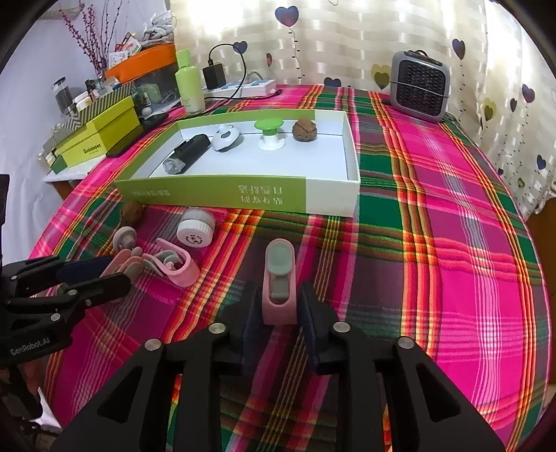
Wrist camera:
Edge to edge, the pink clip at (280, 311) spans 1.8 cm.
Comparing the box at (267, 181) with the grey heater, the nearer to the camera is the box.
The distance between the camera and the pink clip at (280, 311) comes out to 10.6 cm.
